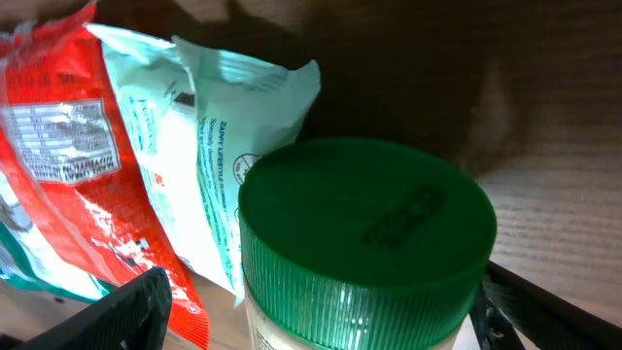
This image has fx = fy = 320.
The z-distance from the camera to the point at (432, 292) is 6.2 centimetres.
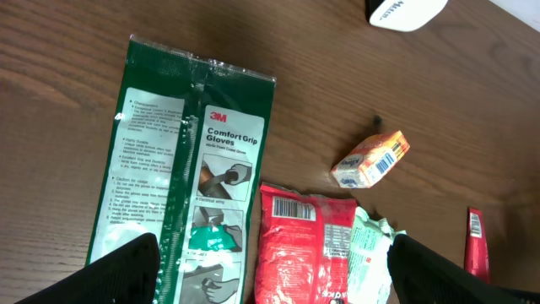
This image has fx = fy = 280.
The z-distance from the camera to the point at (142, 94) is 24.2 centimetres.
